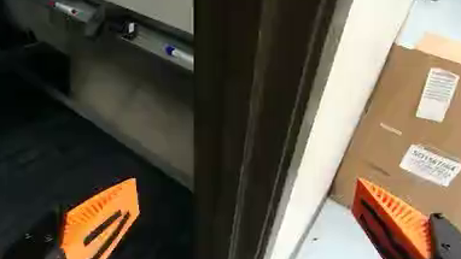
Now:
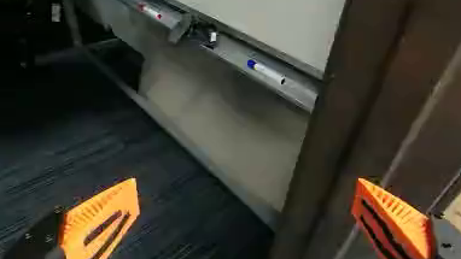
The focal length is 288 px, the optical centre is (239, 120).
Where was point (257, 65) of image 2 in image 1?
[175, 51]
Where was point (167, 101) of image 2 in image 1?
[101, 101]
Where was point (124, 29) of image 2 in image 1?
[46, 31]
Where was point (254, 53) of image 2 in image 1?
[170, 39]
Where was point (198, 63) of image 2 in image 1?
[130, 59]
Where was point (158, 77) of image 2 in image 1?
[88, 77]
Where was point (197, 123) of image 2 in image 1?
[135, 119]
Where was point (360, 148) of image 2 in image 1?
[229, 99]
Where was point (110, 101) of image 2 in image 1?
[38, 109]
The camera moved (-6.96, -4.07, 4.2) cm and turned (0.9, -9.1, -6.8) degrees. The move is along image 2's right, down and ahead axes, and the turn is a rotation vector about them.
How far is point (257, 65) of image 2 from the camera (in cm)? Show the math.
Same point in image 1: (175, 51)
Lens distortion: small
Corrected for the turn = (175, 51) rotated by (-0.9, 9.1, 6.8) degrees = (230, 53)
Parallax in x = 230 − 257 = -27 px
Pixels from centre = 230 − 239 = -9 px
Depth = (focal length × move right − pixels from centre × move ahead) / parallax = (288 × (-6.96) − (-9) × 4.2) / (-27) = (-2004.48 − (-37.8)) / (-27) = -1966.68 / (-27) = 72.8 cm
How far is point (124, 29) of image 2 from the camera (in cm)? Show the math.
Same point in image 1: (46, 31)
Lens distortion: small
Corrected for the turn = (46, 31) rotated by (-0.9, 9.1, 6.8) degrees = (117, 25)
Parallax in x = 117 − 124 = -7 px, too small to triangulate
Depth ≈ 201.6 cm
